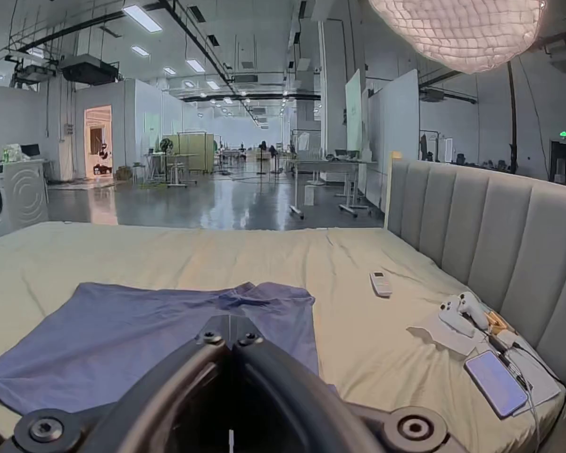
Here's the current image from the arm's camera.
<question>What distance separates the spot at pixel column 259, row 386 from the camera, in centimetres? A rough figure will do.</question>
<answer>roughly 8 centimetres</answer>
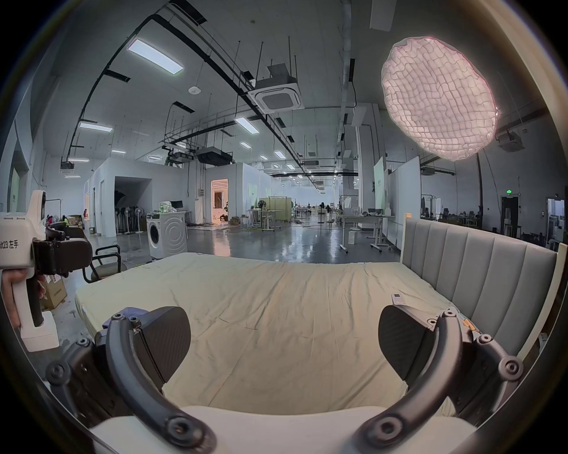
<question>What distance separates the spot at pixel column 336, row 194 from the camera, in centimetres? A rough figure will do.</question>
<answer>roughly 739 centimetres</answer>
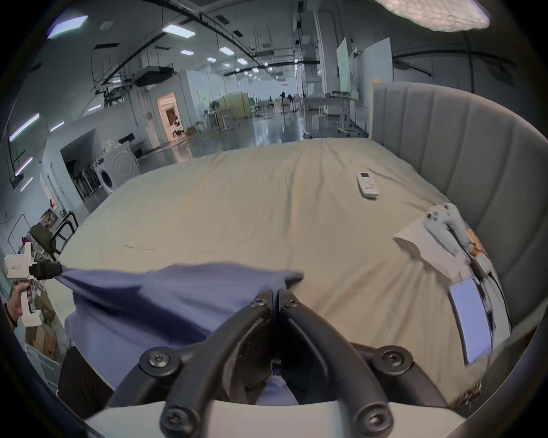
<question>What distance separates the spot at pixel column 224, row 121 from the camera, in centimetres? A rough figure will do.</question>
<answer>roughly 509 centimetres</answer>
